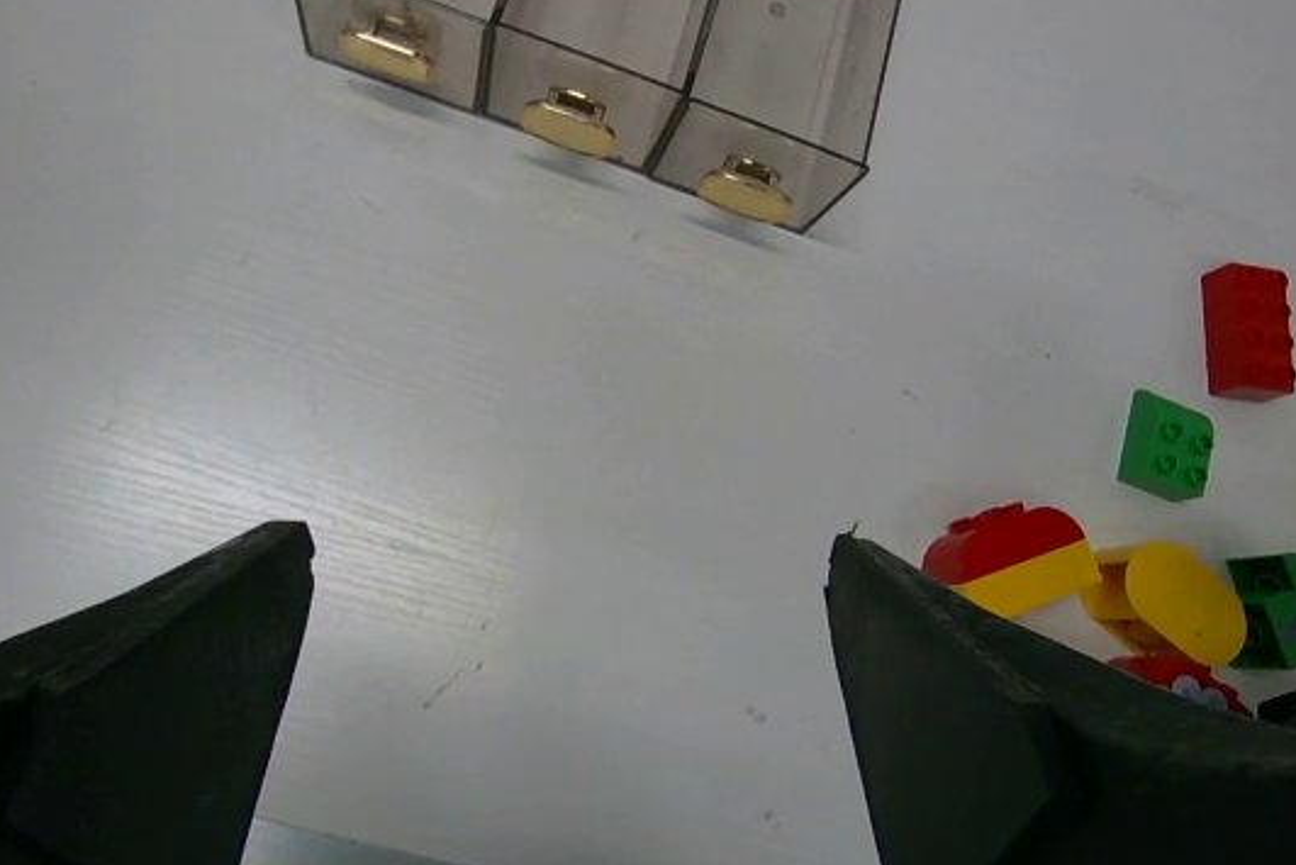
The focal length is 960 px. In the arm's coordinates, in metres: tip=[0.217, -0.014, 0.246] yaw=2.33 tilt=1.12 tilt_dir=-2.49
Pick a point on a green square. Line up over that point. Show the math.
Green square: at (1168, 449)
Spot straight below the gripper: (461, 621)
Error right in the image ~ 0.318 m
Error up in the image ~ 0.081 m
Image right, in the arm's axes = (cos(yaw), sin(yaw)) = (cos(2.33), sin(2.33)) = (-0.688, 0.725)
Image up, in the arm's axes = (-sin(yaw), cos(yaw)) = (-0.725, -0.688)
Move = error right * image right + error up * image up = 0.318 * (-0.688, 0.725) + 0.081 * (-0.725, -0.688) = (-0.278, 0.175) m
New position = tip + move = (0.217, -0.014) + (-0.278, 0.175) = (-0.061, 0.161) m
Distance to move = sqrt((-0.278)**2 + 0.175**2) = 0.328 m
Lined up already (within 0.02 m)? 0.328 >= 0.02, so no
